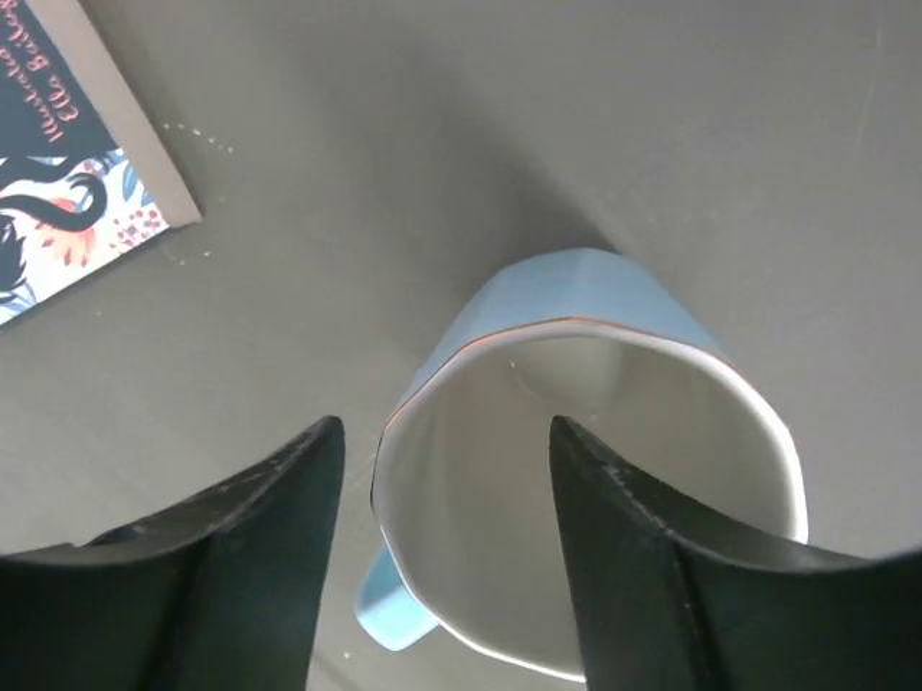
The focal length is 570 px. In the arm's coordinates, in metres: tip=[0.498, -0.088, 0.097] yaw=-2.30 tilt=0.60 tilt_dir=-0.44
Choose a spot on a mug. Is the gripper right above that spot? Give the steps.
Mug: pixel (466, 565)
Going straight down, the gripper lands at: (446, 426)
Offset right in the image ≈ 0.009 m
Offset up in the image ≈ -0.025 m
Image right, in the arm's axes = (cos(yaw), sin(yaw)) = (cos(-2.30), sin(-2.30)) = (-0.666, -0.746)
Image up, in the arm's axes = (-sin(yaw), cos(yaw)) = (0.746, -0.666)
Move = offset right × image right + offset up × image up = 0.009 × (-0.666, -0.746) + (-0.025) × (0.746, -0.666) = (-0.025, 0.010) m
Target = tip + move = (0.498, -0.088) + (-0.025, 0.010) = (0.473, -0.078) m
Distance to move = √((-0.025)² + 0.010²) = 0.027 m
Lined up (within 0.02 m)? 0.027 ≥ 0.02, so no
